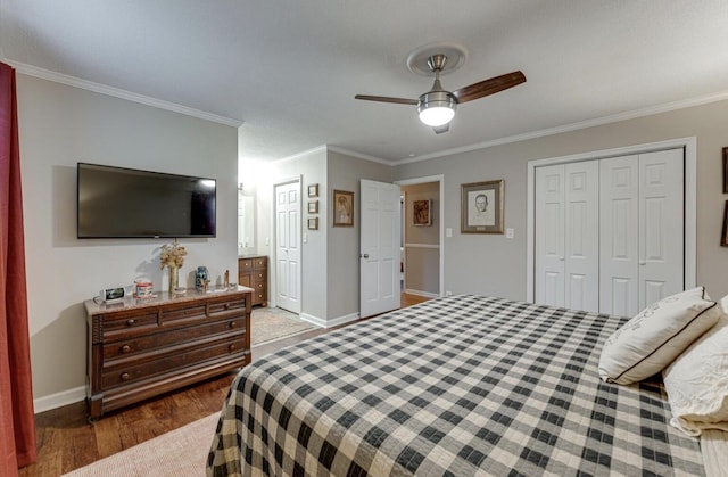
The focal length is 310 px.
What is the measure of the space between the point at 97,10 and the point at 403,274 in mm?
5631

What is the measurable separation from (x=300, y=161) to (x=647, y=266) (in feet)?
13.4

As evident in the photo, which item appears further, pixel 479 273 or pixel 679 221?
pixel 479 273

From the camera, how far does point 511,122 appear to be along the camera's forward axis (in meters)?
3.12

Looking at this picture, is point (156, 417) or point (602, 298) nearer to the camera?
point (156, 417)

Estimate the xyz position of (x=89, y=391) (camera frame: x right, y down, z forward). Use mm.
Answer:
(-1969, 1092, 2209)

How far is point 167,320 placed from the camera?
232cm

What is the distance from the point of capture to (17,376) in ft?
5.56

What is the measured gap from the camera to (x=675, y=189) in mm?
2736

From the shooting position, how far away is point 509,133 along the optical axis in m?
3.48

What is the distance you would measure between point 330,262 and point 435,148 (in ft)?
6.75

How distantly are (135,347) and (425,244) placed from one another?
4666 mm

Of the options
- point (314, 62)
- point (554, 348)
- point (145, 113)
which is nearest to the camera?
point (554, 348)

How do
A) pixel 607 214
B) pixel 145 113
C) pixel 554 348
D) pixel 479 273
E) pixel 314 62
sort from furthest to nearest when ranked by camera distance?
pixel 479 273 → pixel 607 214 → pixel 145 113 → pixel 314 62 → pixel 554 348

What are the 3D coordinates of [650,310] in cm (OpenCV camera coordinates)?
(130, 33, 140)

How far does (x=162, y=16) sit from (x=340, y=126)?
5.99 ft

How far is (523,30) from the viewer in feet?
5.54

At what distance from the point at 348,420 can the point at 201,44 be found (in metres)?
2.13

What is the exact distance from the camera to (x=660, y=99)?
260cm

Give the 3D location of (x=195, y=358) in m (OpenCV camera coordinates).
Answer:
(-1.35, 0.95, 2.46)

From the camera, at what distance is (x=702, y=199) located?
102 inches

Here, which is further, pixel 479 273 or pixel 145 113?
pixel 479 273

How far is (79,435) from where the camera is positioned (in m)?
1.91
